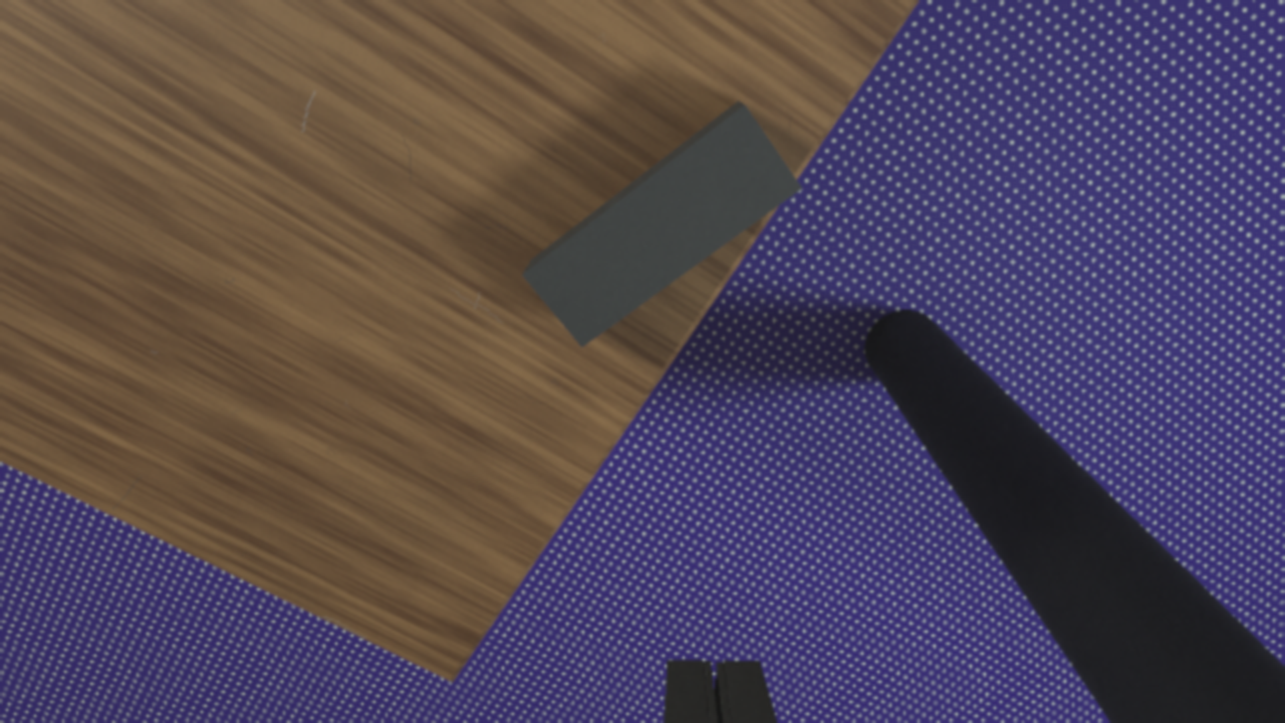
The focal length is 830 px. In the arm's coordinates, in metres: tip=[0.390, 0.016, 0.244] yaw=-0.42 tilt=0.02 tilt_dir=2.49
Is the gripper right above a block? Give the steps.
Block: at (661, 223)
Where the gripper would land: (679, 325)
Gap right in the image: about -0.006 m
Gap up in the image: about 0.036 m
Image right, in the arm's axes = (cos(yaw), sin(yaw)) = (cos(-0.42), sin(-0.42)) = (0.913, -0.408)
Image up, in the arm's axes = (-sin(yaw), cos(yaw)) = (0.408, 0.913)
Move = gap right * image right + gap up * image up = -0.006 * (0.913, -0.408) + 0.036 * (0.408, 0.913) = (0.009, 0.035) m
Target = tip + move = (0.390, 0.016) + (0.009, 0.035) = (0.399, 0.051) m
Distance to move = sqrt(0.009^2 + 0.035^2) = 0.036 m
Lined up (within 0.02 m)? 0.036 >= 0.02, so no
